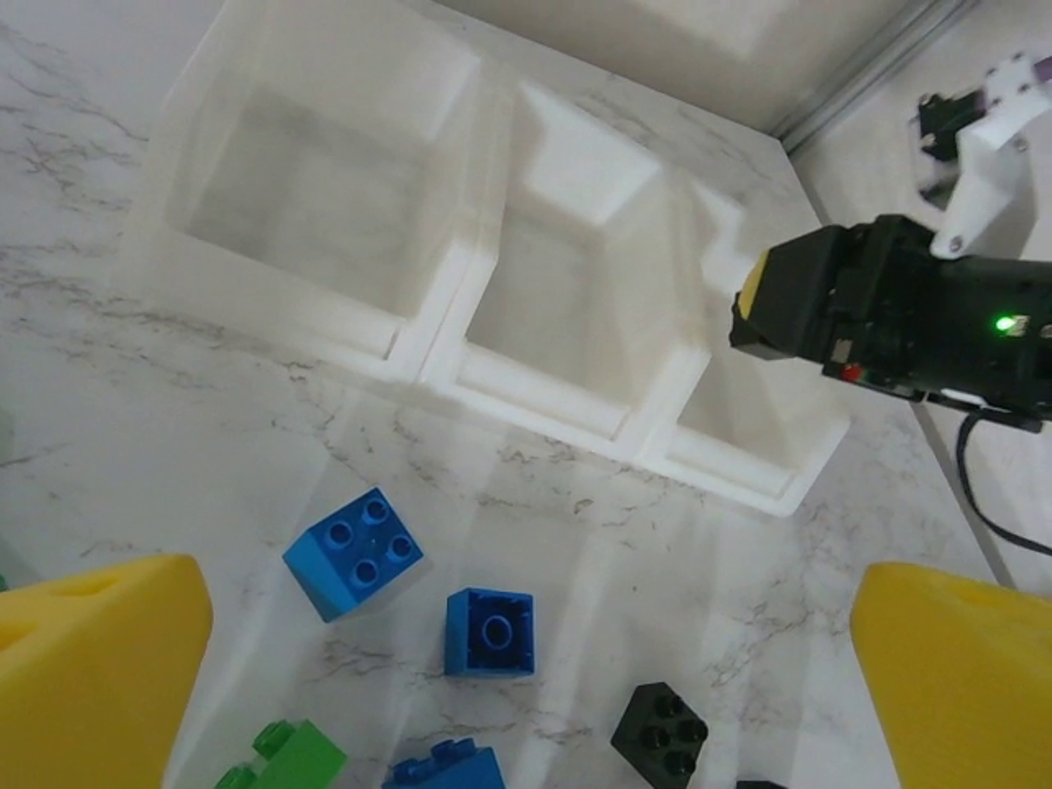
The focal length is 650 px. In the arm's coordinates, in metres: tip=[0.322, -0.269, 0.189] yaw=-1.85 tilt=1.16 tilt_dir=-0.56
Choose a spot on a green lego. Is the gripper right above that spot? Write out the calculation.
Green lego: at (283, 760)
Spot straight below the gripper: (260, 705)
Offset right in the image: about 0.004 m
Offset up in the image: about -0.018 m
Image right, in the arm's axes = (cos(yaw), sin(yaw)) = (cos(-1.85), sin(-1.85)) = (-0.276, -0.961)
Image up, in the arm's axes = (-sin(yaw), cos(yaw)) = (0.961, -0.276)
Move = offset right * image right + offset up * image up = 0.004 * (-0.276, -0.961) + (-0.018) * (0.961, -0.276) = (-0.018, 0.001) m
Goal = tip + move = (0.322, -0.269) + (-0.018, 0.001) = (0.304, -0.268) m
Length of the move = sqrt((-0.018)^2 + 0.001^2) = 0.018 m
Lined up (within 0.02 m)? 0.018 < 0.02, so yes
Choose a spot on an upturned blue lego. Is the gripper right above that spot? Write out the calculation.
Upturned blue lego: at (490, 633)
Spot straight below the gripper: (260, 705)
Offset right in the image: about 0.080 m
Offset up in the image: about 0.031 m
Image right, in the arm's axes = (cos(yaw), sin(yaw)) = (cos(-1.85), sin(-1.85)) = (-0.276, -0.961)
Image up, in the arm's axes = (-sin(yaw), cos(yaw)) = (0.961, -0.276)
Move = offset right * image right + offset up * image up = 0.080 * (-0.276, -0.961) + 0.031 * (0.961, -0.276) = (0.008, -0.085) m
Goal = tip + move = (0.322, -0.269) + (0.008, -0.085) = (0.330, -0.354) m
Length of the move = sqrt(0.008^2 + (-0.085)^2) = 0.085 m
Lined up (within 0.02 m)? 0.085 >= 0.02, so no
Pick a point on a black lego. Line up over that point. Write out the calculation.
Black lego: at (661, 733)
Spot straight below the gripper: (260, 705)
Offset right in the image: about 0.166 m
Offset up in the image: about -0.001 m
Image right, in the arm's axes = (cos(yaw), sin(yaw)) = (cos(-1.85), sin(-1.85)) = (-0.276, -0.961)
Image up, in the arm's axes = (-sin(yaw), cos(yaw)) = (0.961, -0.276)
Move = offset right * image right + offset up * image up = 0.166 * (-0.276, -0.961) + (-0.001) * (0.961, -0.276) = (-0.047, -0.159) m
Goal = tip + move = (0.322, -0.269) + (-0.047, -0.159) = (0.275, -0.428) m
Length of the move = sqrt((-0.047)^2 + (-0.159)^2) = 0.166 m
Lined up already (within 0.02 m)? 0.166 >= 0.02, so no
